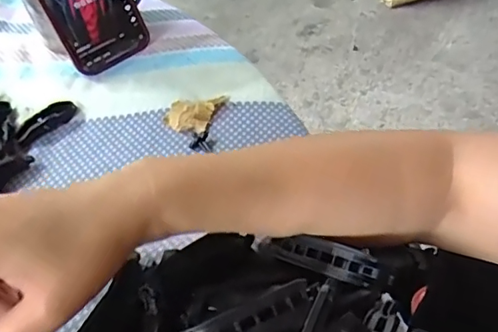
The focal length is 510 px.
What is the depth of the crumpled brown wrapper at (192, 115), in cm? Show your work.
Edge pixels: (168, 110), (225, 103)
Real size ≈ 4.7 cm
Size in the image = √((225 − 168)² + (110 − 103)²) = 57 px
Depth = focal length × real size / size in the image = 510 × 4.7 / 57 = 42.1 cm
